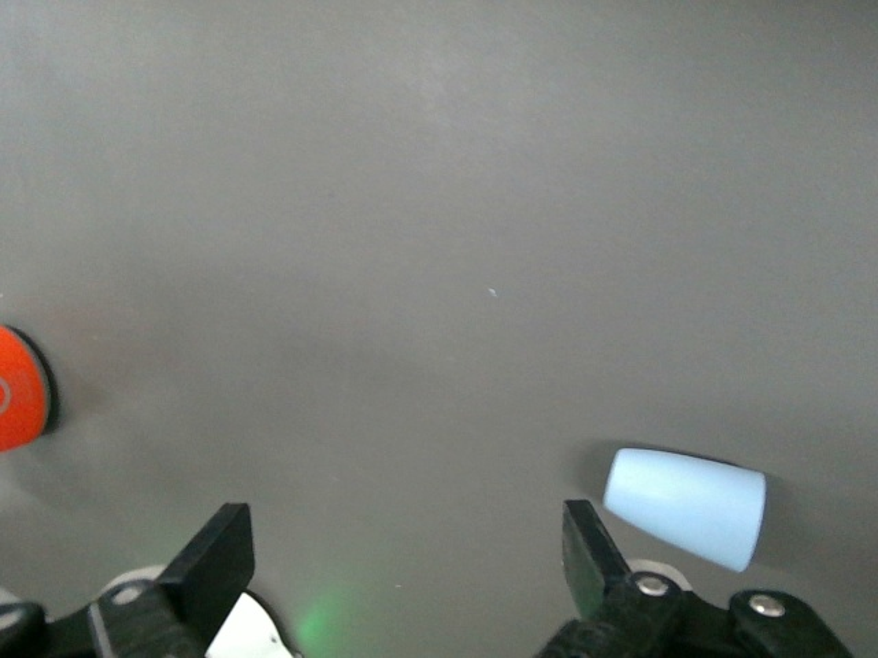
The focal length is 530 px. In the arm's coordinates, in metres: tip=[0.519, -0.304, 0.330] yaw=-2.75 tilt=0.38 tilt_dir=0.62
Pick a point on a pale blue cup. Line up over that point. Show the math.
Pale blue cup: pixel (703, 506)
Spot straight below the gripper: (568, 342)
Offset right in the image ≈ 0.110 m
Offset up in the image ≈ -0.106 m
Image right, in the arm's axes = (cos(yaw), sin(yaw)) = (cos(-2.75), sin(-2.75)) = (-0.924, -0.382)
Image up, in the arm's axes = (-sin(yaw), cos(yaw)) = (0.382, -0.924)
Move = offset right × image right + offset up × image up = 0.110 × (-0.924, -0.382) + (-0.106) × (0.382, -0.924) = (-0.142, 0.056) m
New position = tip + move = (0.519, -0.304) + (-0.142, 0.056) = (0.377, -0.248) m
Distance to move = √((-0.142)² + 0.056²) = 0.153 m
Lined up before the move (within 0.02 m)? 0.153 ≥ 0.02, so no
